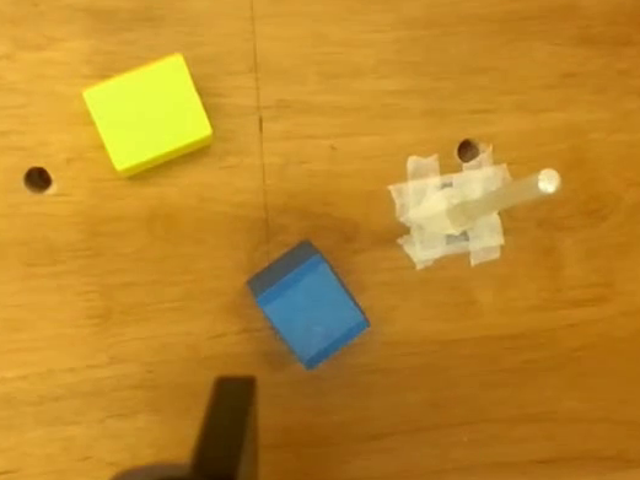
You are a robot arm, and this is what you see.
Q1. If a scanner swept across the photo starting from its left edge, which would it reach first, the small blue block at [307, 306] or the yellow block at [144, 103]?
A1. the yellow block

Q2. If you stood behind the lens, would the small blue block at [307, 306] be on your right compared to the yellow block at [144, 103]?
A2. yes

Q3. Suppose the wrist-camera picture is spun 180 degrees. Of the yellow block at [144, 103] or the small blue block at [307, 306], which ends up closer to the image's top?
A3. the small blue block

